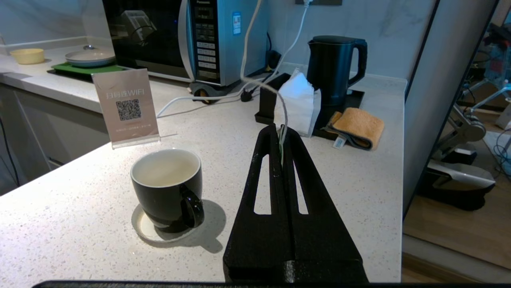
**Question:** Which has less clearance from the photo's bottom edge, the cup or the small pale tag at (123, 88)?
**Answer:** the cup

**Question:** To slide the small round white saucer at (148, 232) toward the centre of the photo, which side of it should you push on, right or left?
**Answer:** left

